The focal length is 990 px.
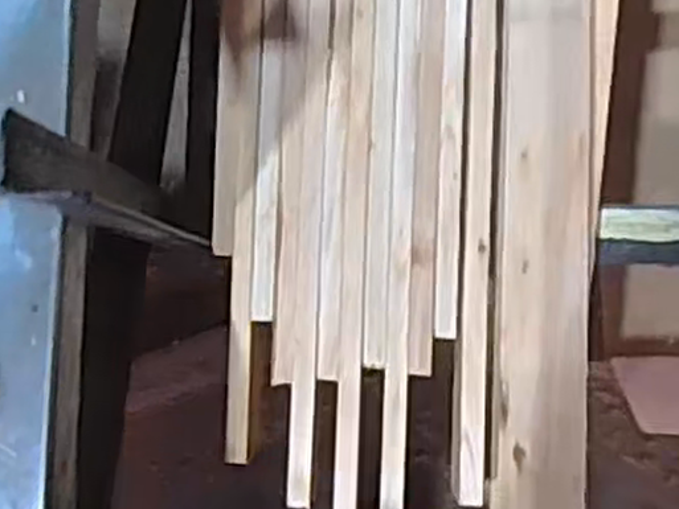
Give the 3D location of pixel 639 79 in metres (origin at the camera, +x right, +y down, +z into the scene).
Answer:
(0.249, -0.149, 0.865)

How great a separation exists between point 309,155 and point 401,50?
0.090 metres

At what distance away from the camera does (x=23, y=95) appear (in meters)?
0.474

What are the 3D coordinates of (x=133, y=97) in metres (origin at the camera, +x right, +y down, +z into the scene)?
(-0.157, -0.119, 0.724)

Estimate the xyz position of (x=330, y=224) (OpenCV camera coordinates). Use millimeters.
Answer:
(-9, -21, 650)

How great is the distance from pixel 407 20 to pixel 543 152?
124 mm

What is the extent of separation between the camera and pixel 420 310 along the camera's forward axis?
64.1 centimetres

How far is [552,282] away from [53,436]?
1.117 ft

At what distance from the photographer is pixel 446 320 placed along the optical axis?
0.644 m

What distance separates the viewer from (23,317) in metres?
0.477

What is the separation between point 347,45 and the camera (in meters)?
0.646

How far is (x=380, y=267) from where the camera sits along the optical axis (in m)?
0.645

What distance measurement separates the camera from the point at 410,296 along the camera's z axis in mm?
640

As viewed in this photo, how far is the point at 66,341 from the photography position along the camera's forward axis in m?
0.491

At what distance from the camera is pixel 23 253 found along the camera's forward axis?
0.478 meters
